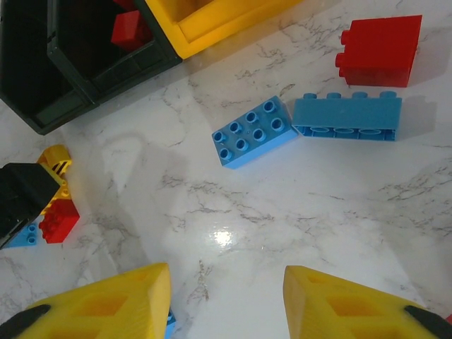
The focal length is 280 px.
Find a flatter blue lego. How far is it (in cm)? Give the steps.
Location: (358, 116)
Opposite edges: (293, 112), (399, 116)
Size in pixels = √((399 − 293)² + (116 − 112)²) = 106 px
Physical size ≈ 6.2 cm
Distance = focal length × physical size / size in pixels = 280 × 6.2 / 106 = 16.4 cm
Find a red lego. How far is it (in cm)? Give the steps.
Location: (377, 58)
Opposite edges: (376, 85), (379, 18)
Size in pixels = √((379 − 376)² + (85 − 18)²) = 67 px
Physical size ≈ 4.2 cm
Distance = focal length × physical size / size in pixels = 280 × 4.2 / 67 = 17.6 cm
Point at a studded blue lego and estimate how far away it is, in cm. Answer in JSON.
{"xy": [27, 236], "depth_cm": 38.1}
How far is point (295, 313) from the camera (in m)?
0.079
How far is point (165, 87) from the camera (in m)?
0.302
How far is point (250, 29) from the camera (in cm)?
25.6
